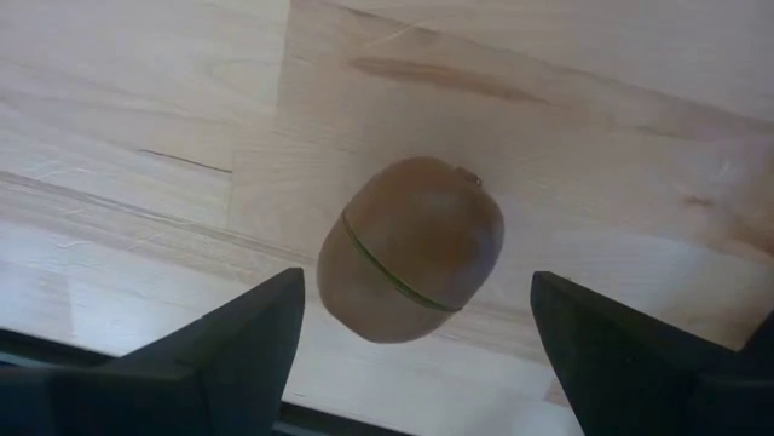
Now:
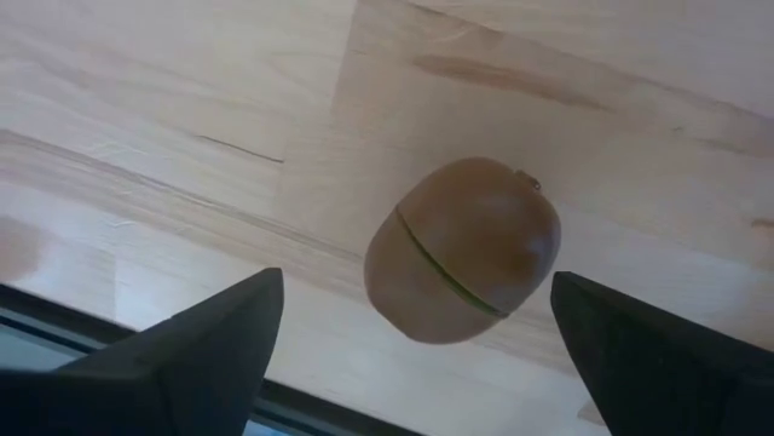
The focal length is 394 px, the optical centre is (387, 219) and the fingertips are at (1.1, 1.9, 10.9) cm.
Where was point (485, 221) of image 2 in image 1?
[426, 221]
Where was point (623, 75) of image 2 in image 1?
[556, 68]
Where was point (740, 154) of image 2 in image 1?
[671, 138]
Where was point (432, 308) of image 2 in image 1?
[383, 309]
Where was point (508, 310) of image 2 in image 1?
[459, 305]
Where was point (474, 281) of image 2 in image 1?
[420, 280]
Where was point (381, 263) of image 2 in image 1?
[331, 268]
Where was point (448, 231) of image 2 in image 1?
[392, 233]
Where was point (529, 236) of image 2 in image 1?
[471, 232]
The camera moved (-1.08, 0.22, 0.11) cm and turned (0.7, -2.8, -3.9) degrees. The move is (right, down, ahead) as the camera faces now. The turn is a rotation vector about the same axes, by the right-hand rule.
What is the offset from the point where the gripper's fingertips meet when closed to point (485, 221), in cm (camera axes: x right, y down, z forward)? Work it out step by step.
In image 1: (426, 221)
Lens distortion: small
With the camera's turn undone = (426, 221) rotated by (-0.7, 2.8, 3.9) degrees = (445, 229)
Disparity in x = 445 − 485 = -40 px
Pixels from centre = 445 − 387 = 58 px
Depth = (focal length × move right − pixels from centre × move ahead) ÷ disparity = (394 × (-1.08) − 58 × 0.11) ÷ (-40) = (-425.52 − 6.38) ÷ (-40) = -431.9 ÷ (-40) = 10.8 cm
Right of the camera = (x − centre x) × depth ÷ focal length = (485 − 387) × 10.8 ÷ 394 = 2.7 cm
Down from the camera = (y − centre y) × depth ÷ focal length = (221 − 219) × 10.8 ÷ 394 = 0.1 cm
Offset = (right, down, depth) − fingertips = (2.7, 0.1, 10.8) − (1.1, 1.9, 10.9) = (1.6, -1.8, -0.1) cm
Between the fingers? maybe
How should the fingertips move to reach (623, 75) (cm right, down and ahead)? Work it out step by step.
In image 1: (556, 68)
Lens distortion: small
With the camera's turn undone = (556, 68) rotated by (-0.7, 2.8, 3.9) degrees = (588, 83)
Disparity in x = 588 − 623 = -35 px
Pixels from centre = 588 − 387 = 201 px
Depth = (focal length × move right − pixels from centre × move ahead) ÷ disparity = (394 × (-1.08) − 201 × 0.11) ÷ (-35) = (-425.52 − 22.11) ÷ (-35) = -447.63 ÷ (-35) = 12.8 cm
Right of the camera = (x − centre x) × depth ÷ focal length = (623 − 387) × 12.8 ÷ 394 = 7.7 cm
Down from the camera = (y − centre y) × depth ÷ focal length = (75 − 219) × 12.8 ÷ 394 = -4.7 cm
Offset = (right, down, depth) − fingertips = (7.7, -4.7, 12.8) − (1.1, 1.9, 10.9) = (6.6, -6.6, 1.9) cm
Between the fingers? no
